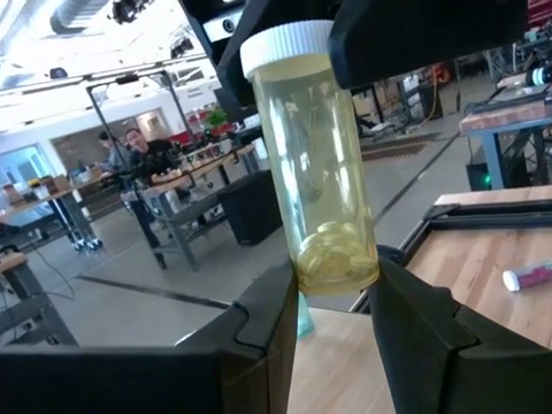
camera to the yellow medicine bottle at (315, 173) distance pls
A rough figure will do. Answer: Maybe 4 in.
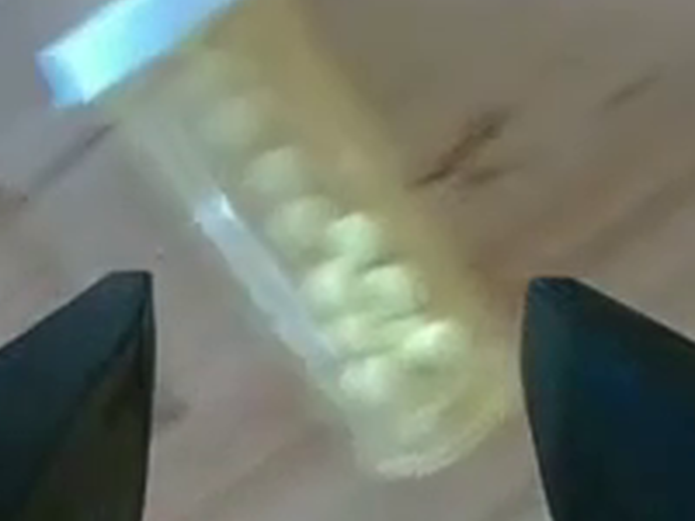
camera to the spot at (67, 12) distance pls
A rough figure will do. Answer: Maybe 6 in.
